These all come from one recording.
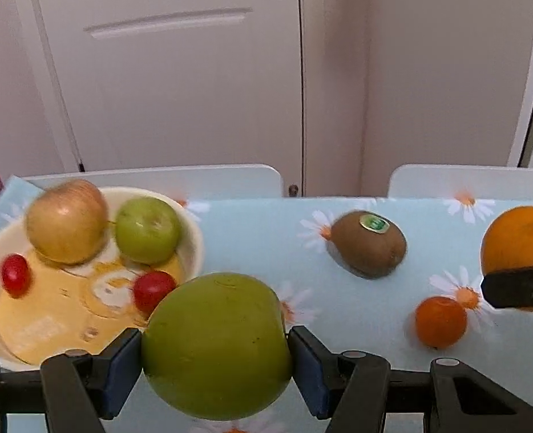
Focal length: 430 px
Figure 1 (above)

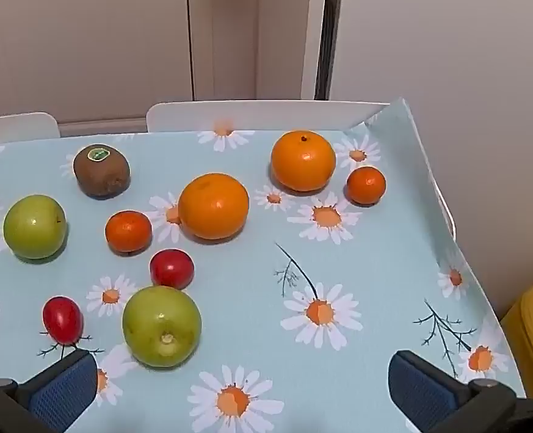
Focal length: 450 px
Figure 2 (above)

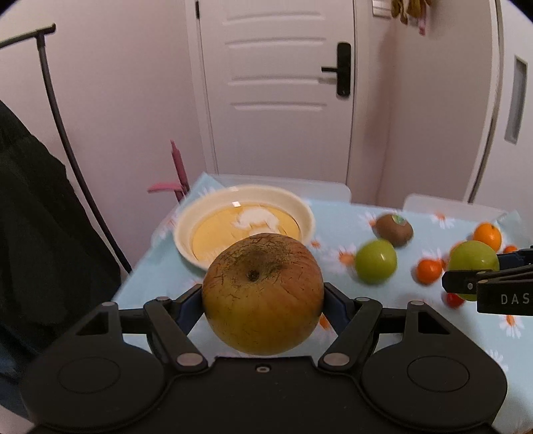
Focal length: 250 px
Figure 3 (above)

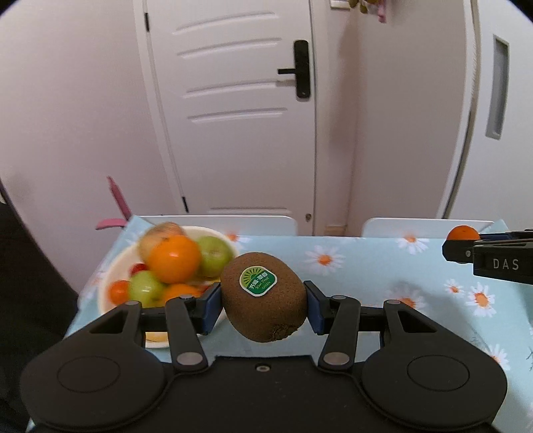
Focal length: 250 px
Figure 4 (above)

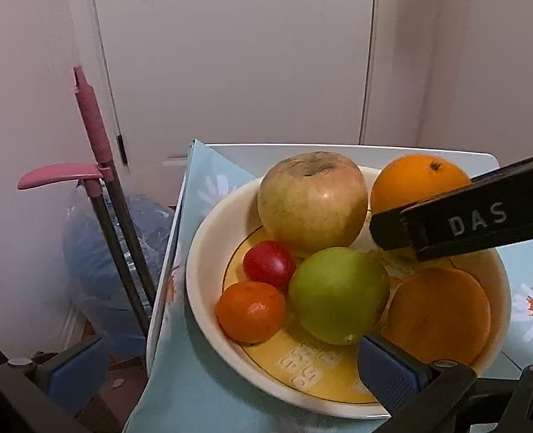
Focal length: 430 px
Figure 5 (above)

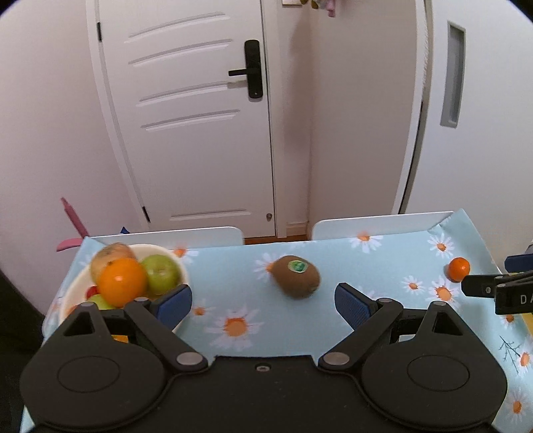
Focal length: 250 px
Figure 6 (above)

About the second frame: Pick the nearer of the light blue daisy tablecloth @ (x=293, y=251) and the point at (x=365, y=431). the point at (x=365, y=431)
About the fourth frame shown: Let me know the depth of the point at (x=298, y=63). 88.7 centimetres
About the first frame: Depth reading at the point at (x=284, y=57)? 117.3 centimetres
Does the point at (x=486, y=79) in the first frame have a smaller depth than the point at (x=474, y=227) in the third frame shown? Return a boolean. false
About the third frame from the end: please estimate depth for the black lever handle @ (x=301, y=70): 90.8 centimetres
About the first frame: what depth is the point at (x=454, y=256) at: 34.3 centimetres
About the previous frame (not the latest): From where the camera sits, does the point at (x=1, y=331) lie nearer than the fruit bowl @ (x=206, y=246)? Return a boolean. false
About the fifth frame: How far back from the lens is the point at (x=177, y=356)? 22.0 centimetres
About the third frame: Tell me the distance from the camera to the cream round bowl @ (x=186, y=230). 36.7 centimetres
